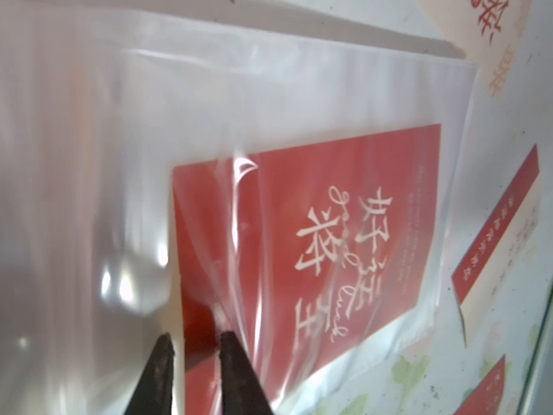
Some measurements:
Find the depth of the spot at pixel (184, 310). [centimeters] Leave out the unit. 9.6
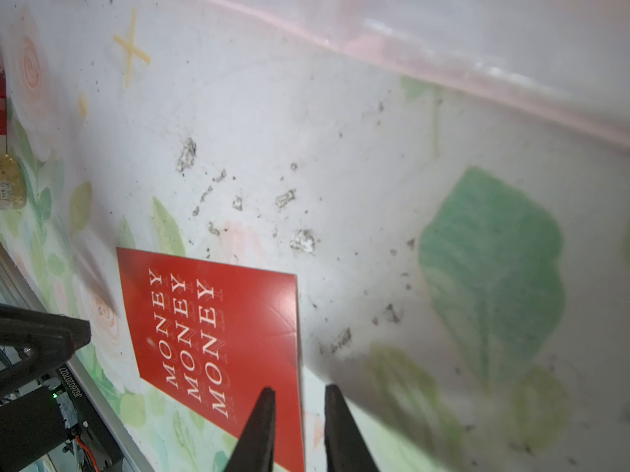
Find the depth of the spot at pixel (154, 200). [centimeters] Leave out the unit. 14.1
